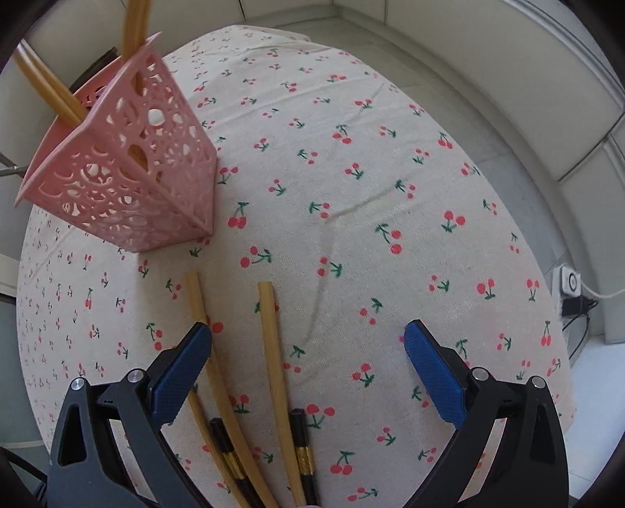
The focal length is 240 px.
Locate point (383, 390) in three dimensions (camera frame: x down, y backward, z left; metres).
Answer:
(0.066, -0.104, -0.037)

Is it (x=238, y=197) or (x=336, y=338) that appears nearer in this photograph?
(x=336, y=338)

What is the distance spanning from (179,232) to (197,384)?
0.285 feet

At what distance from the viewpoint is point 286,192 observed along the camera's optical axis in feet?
0.451

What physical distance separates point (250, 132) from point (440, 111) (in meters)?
0.572

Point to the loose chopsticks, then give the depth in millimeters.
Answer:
(274, 352), 111 millimeters

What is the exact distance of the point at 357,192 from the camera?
0.133m

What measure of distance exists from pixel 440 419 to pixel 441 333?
5.1cm

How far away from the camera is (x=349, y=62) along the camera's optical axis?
0.574 feet

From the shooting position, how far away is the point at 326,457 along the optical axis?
0.313 feet

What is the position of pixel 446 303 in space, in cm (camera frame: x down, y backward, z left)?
(2.4, -11.1, -7.3)

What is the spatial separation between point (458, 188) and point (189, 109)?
0.170 metres

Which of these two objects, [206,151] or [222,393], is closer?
[222,393]

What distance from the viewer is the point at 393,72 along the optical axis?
524 millimetres

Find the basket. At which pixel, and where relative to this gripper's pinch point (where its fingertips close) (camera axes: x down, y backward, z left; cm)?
(125,184), offset (-6.5, 5.9, 7.2)

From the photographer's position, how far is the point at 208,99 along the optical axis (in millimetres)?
167

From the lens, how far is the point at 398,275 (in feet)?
0.388

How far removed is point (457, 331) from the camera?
0.106 m
